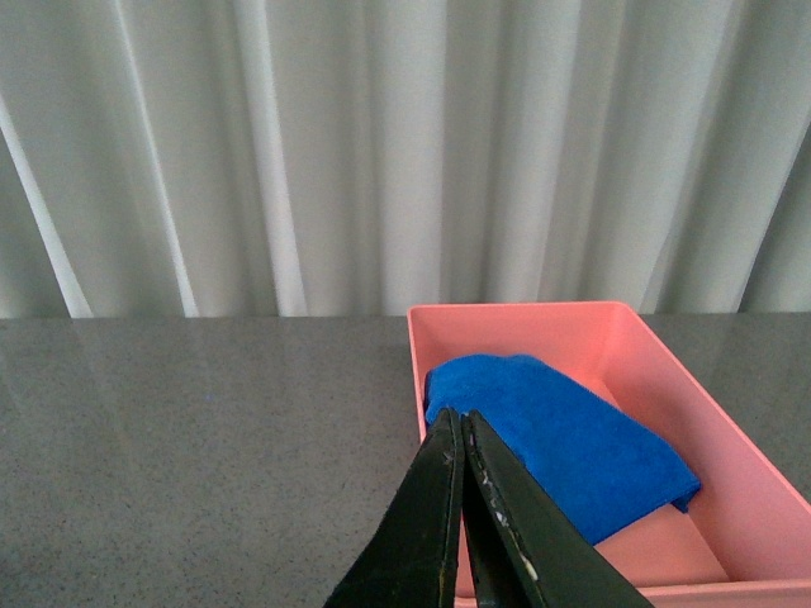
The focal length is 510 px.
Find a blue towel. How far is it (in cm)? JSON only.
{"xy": [563, 438], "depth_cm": 40.2}
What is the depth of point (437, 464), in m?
0.081
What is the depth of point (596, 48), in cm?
58.1
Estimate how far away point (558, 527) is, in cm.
6.8
